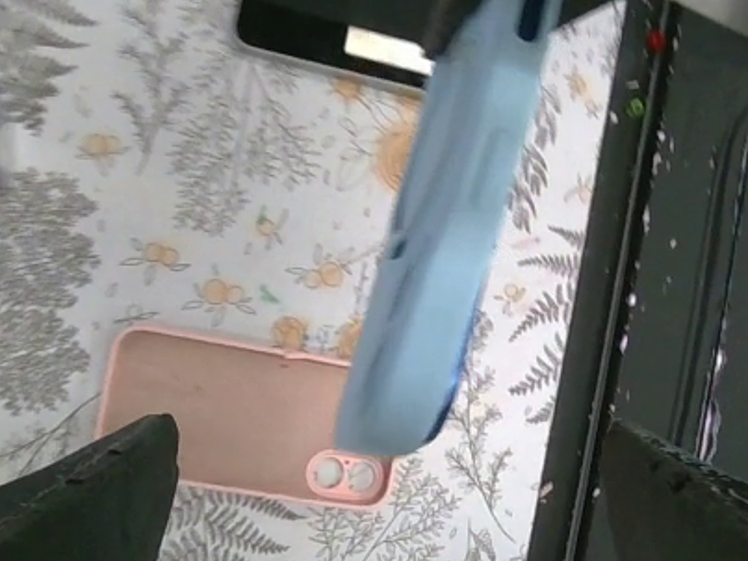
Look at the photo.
Relative to the end effector, the light-blue phone case at pixel column 485, row 86 falls on the right.
The forward offset of the light-blue phone case at pixel column 485, row 86 from the gripper's fingertips along the gripper's pointing direction is 5 centimetres.
Counting only the direction the gripper points, the pink case at pixel column 253, row 409 is ahead of the jaw tips by 13 centimetres.
For alignment with the dark phone, the direction of travel is left.
